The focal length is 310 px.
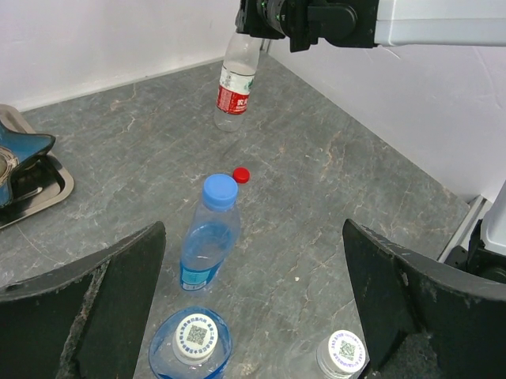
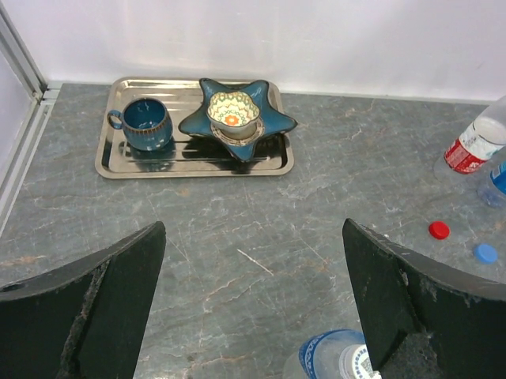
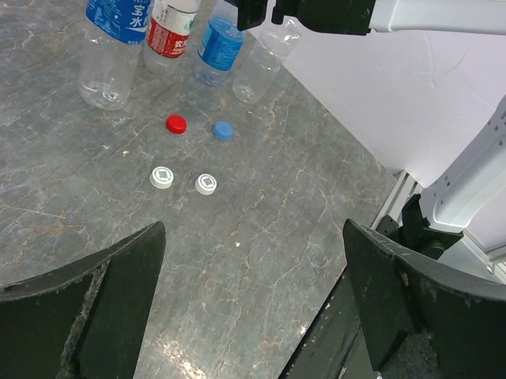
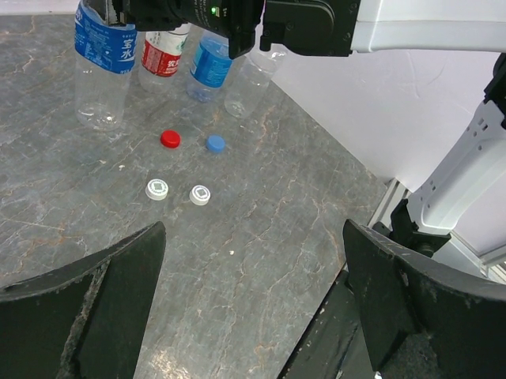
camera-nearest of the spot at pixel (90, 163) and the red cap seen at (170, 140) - The spot at pixel (90, 163)
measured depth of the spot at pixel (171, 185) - 47.0 centimetres
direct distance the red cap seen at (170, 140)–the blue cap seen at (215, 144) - 8.2 centimetres
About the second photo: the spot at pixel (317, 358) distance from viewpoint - 26.3 centimetres
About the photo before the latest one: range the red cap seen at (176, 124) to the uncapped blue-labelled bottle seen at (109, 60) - 13.1 centimetres
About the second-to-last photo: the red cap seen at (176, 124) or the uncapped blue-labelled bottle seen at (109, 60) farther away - The red cap
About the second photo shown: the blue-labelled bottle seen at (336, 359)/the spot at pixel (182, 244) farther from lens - The spot at pixel (182, 244)
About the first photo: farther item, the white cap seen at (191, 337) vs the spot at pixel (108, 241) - The spot at pixel (108, 241)
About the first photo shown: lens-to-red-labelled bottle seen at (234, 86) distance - 57.2 centimetres
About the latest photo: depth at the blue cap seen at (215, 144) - 55.6 centimetres
